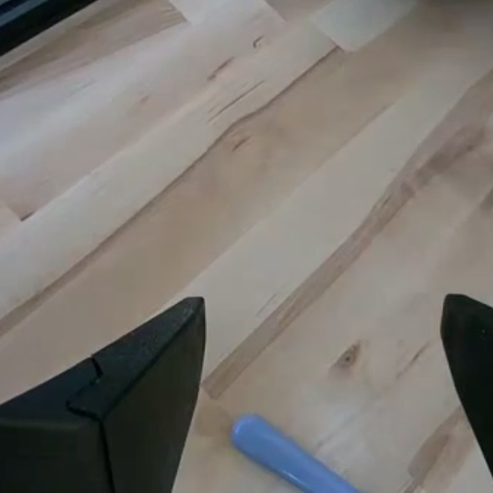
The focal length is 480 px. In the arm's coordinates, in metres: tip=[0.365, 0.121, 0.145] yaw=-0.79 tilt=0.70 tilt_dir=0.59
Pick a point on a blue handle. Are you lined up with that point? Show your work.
Blue handle: pixel (263, 443)
Spot straight below the gripper: (255, 365)
Offset right in the picture ≈ 0.004 m
Offset up in the picture ≈ -0.038 m
Picture right, in the arm's axes = (cos(yaw), sin(yaw)) = (cos(-0.79), sin(-0.79)) = (0.704, -0.710)
Picture up, in the arm's axes = (-sin(yaw), cos(yaw)) = (0.710, 0.704)
Move = offset right × picture right + offset up × picture up = 0.004 × (0.704, -0.710) + (-0.038) × (0.710, 0.704) = (-0.024, -0.030) m
New position = tip + move = (0.365, 0.121) + (-0.024, -0.030) = (0.341, 0.091) m
Distance to move = √((-0.024)² + (-0.030)²) = 0.038 m
Lined up (within 0.02 m)? 0.038 ≥ 0.02, so no
